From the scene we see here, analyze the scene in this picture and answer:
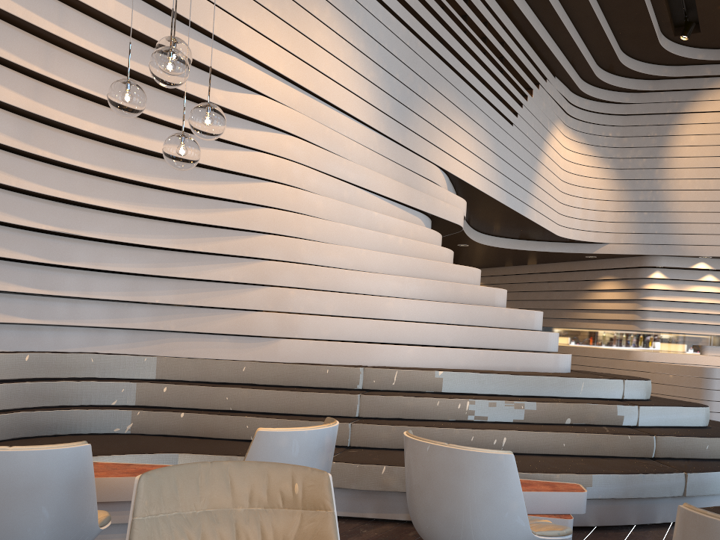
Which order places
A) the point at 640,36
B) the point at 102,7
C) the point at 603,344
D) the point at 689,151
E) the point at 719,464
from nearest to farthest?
the point at 102,7 → the point at 719,464 → the point at 640,36 → the point at 689,151 → the point at 603,344

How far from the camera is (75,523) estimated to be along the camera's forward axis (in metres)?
2.09

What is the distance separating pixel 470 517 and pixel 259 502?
93cm

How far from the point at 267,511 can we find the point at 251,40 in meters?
3.34

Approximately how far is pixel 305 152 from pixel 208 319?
4.61 ft

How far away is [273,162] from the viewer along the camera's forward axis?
4650 mm

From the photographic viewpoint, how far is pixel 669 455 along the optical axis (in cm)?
466

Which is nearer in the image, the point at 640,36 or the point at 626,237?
the point at 640,36

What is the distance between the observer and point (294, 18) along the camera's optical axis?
15.7 ft

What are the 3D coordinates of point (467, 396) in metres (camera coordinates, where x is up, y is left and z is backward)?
(-0.93, -0.79, -4.80)

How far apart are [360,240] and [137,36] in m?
2.19

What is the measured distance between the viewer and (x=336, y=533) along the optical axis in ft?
5.98

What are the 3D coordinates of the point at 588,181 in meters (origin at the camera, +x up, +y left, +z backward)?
(1.47, -3.85, -11.27)

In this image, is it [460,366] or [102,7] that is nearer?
[102,7]

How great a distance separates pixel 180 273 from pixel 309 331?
981 millimetres

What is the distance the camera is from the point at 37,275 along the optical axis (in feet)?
12.8

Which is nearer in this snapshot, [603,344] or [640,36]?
[640,36]

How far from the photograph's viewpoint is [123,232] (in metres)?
4.14

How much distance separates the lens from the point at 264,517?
1.88m

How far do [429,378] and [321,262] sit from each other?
116 centimetres

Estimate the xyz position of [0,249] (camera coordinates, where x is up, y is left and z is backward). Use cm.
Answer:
(11, 194, -359)

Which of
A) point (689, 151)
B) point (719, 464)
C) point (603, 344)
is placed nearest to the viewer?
point (719, 464)

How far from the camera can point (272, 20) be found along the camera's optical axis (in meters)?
4.57
